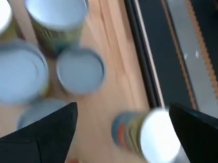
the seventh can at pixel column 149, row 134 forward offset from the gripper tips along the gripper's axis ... 5.2 centimeters
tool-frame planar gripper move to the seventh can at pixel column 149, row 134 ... 3.6 centimeters right, then 6.9 centimeters down
